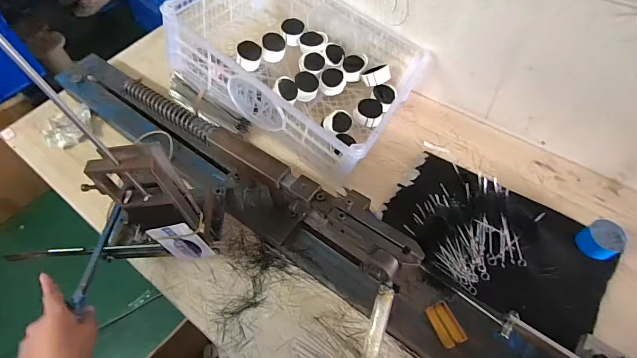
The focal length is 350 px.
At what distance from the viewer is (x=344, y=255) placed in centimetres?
50.9

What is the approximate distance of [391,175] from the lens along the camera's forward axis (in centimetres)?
63.2

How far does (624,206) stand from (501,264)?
239 mm

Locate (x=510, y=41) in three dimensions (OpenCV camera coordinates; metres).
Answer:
(0.289, -0.207, 0.545)

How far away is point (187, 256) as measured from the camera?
47.9cm

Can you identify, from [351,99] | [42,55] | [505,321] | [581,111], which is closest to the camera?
[505,321]

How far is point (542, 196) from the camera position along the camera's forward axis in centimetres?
60.1

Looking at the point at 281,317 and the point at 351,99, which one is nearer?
the point at 281,317

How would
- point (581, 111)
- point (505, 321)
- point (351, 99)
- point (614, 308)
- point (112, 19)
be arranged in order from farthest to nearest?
point (112, 19)
point (351, 99)
point (581, 111)
point (614, 308)
point (505, 321)

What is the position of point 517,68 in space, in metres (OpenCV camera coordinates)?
(0.313, -0.174, 0.568)

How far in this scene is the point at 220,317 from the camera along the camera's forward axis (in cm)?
50.7

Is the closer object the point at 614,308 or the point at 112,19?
the point at 614,308

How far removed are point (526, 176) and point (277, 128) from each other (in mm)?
446

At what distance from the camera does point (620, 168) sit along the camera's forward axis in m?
0.583

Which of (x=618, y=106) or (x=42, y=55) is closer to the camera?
(x=618, y=106)

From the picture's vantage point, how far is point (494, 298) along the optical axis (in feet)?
1.654

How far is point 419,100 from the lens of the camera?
724 mm

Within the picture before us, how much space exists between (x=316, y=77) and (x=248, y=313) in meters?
0.445

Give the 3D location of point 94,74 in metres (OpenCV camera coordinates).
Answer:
(-0.480, -0.222, 0.741)

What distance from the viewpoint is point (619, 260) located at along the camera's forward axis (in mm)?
525

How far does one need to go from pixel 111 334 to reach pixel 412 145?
1.139 m

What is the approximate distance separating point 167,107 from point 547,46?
56.4 cm

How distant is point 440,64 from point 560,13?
20.3 centimetres
